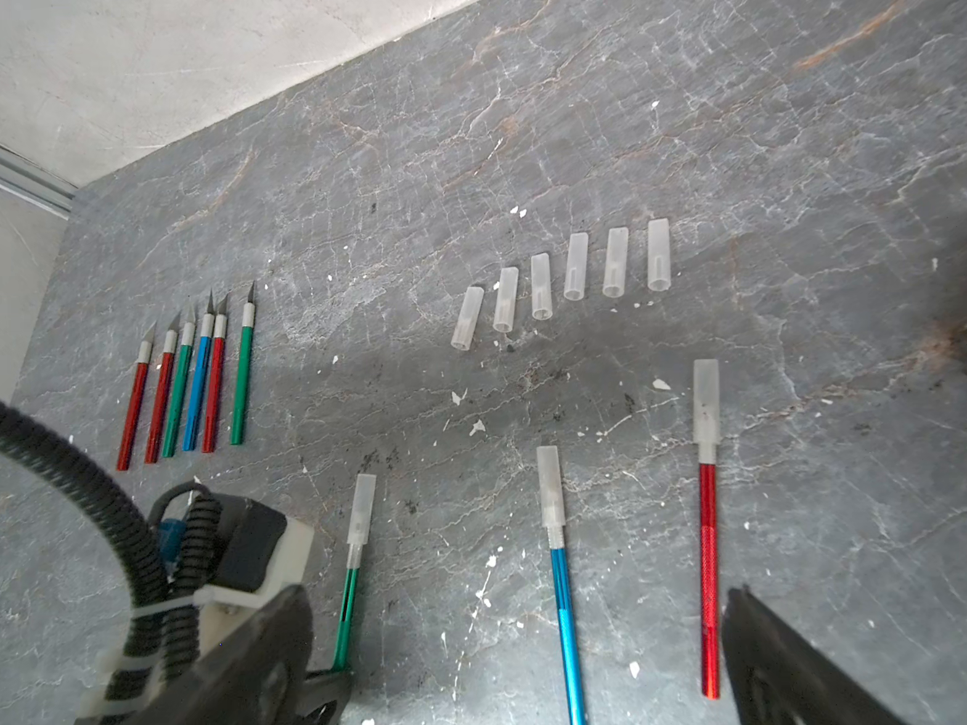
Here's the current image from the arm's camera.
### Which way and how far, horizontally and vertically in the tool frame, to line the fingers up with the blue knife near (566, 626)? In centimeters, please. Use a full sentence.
The in-plane displacement from the gripper axis to the blue knife near (566, 626) amounts to 2.2 cm to the right and 11.1 cm down.

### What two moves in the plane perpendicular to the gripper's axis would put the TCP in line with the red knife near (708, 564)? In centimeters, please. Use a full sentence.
The alignment correction needed for the red knife near (708, 564) in the gripper frame is 8.8 cm to the right and 7.6 cm down.

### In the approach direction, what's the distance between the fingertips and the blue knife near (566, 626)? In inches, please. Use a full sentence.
Along where the gripper points, the separation between its tips and the blue knife near (566, 626) is 2.7 in.

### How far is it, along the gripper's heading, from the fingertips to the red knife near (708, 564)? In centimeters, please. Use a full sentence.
The fingertips would come level with the red knife near (708, 564) after a forward move of 7.5 cm.

